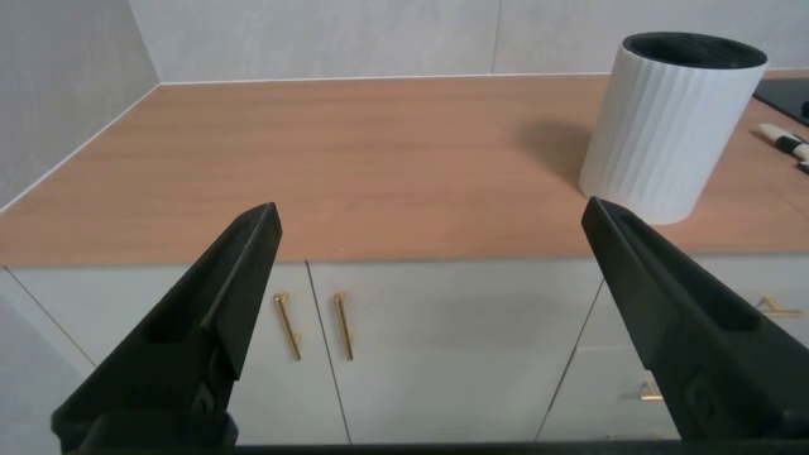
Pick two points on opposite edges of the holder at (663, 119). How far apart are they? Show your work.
True span ≈ 13.9 cm
Edges: (606, 94), (724, 145)
Span in pixels = √((724 − 606)² + (145 − 94)²) = 129 px
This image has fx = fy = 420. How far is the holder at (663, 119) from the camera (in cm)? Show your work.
Distance = focal length × true span / span in pixels = 420 × 13.9 / 129 = 45.3 cm
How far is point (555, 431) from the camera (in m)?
0.90
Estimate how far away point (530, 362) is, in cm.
70.0
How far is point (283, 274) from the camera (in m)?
0.54
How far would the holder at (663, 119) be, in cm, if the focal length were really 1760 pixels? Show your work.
Distance = focal length × true span / span in pixels = 1760 × 13.9 / 129 = 189.6 cm
